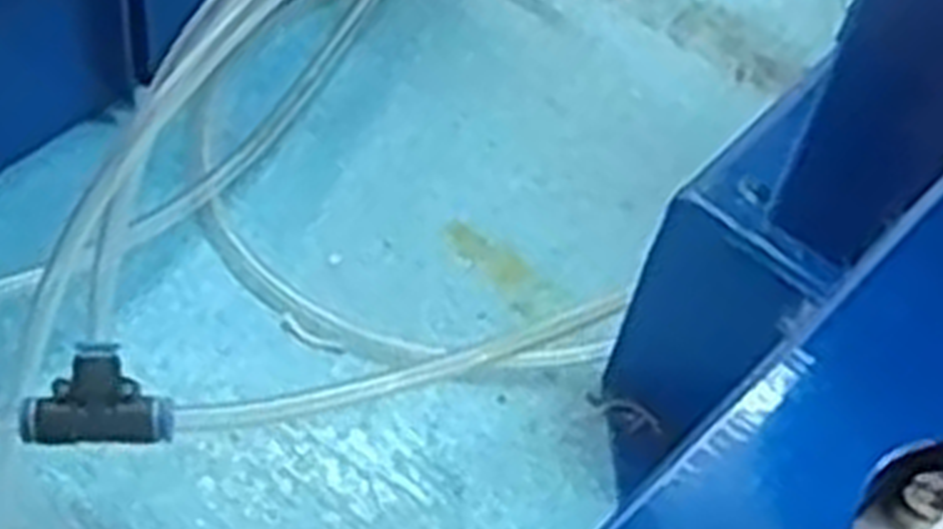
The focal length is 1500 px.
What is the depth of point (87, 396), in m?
0.452
